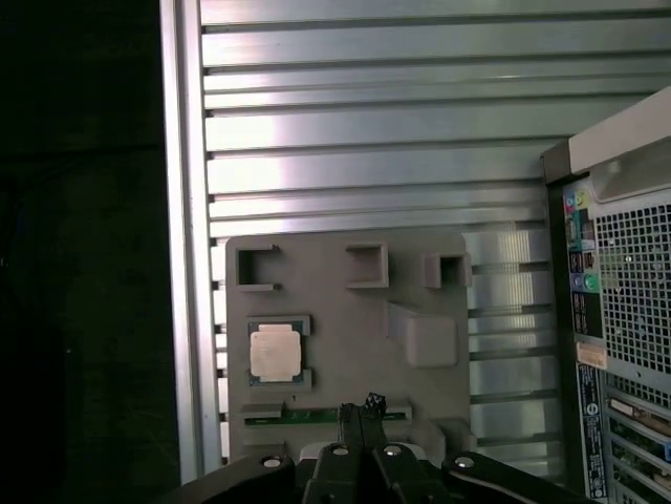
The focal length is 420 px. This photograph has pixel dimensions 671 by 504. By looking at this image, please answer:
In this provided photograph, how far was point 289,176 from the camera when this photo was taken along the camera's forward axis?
38.5cm

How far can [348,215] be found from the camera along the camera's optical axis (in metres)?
0.39

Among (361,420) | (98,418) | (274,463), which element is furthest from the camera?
(98,418)

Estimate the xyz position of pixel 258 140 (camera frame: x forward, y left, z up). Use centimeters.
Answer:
(38.5, 7.0, 10.9)

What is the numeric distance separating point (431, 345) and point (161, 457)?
120.2 cm

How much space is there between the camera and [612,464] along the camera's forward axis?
359mm

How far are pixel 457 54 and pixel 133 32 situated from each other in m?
1.18

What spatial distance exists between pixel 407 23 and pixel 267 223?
9.05 inches

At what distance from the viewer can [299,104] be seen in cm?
38.7

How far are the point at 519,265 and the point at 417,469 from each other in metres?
0.33

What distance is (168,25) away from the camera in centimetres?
38.5

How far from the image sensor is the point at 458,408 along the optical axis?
0.38m

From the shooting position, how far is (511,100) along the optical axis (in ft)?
1.28

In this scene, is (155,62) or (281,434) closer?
(281,434)

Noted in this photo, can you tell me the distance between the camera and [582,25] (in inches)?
15.42

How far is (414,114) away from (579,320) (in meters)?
0.24

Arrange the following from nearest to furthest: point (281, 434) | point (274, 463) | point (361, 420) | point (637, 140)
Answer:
point (274, 463)
point (361, 420)
point (637, 140)
point (281, 434)

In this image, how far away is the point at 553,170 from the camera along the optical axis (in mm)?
360

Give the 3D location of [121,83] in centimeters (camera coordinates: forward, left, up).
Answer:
(120.1, 62.2, 50.8)

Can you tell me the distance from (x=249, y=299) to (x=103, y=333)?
1.02 meters

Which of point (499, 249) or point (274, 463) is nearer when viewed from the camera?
point (274, 463)

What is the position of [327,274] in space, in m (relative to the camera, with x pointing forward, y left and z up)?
(0.377, 0.006, -0.015)

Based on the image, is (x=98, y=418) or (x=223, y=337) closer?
(x=223, y=337)
